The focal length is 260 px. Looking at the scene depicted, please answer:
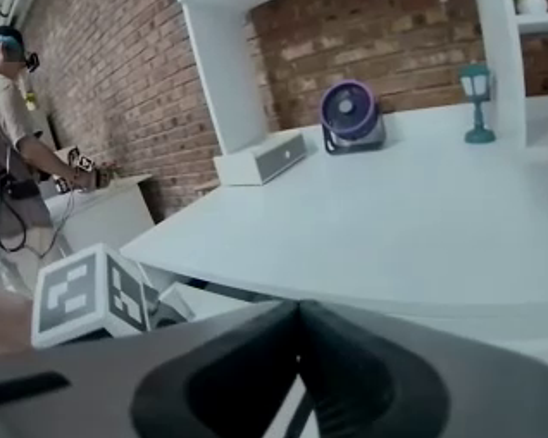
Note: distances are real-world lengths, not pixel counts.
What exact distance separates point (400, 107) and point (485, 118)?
0.262m

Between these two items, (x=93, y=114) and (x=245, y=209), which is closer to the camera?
(x=245, y=209)

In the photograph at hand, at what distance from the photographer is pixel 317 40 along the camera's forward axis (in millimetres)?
686

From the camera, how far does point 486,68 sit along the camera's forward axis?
1.285ft

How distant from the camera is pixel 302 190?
0.518m

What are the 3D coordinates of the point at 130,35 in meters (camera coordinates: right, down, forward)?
(-0.753, -0.876, 1.025)

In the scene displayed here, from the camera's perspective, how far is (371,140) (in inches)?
24.82

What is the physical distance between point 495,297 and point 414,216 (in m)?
0.163

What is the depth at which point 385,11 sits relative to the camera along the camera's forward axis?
55.3 centimetres

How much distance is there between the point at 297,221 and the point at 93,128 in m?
1.805

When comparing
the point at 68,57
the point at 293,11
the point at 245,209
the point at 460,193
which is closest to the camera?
the point at 460,193

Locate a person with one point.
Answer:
(7, 130)

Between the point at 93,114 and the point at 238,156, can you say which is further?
the point at 93,114

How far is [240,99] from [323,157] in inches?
12.17

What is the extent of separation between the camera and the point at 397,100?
0.676 metres

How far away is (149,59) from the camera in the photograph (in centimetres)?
104.2

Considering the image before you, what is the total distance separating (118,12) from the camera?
39.02 inches

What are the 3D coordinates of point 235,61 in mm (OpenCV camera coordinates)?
(-127, -470, 693)
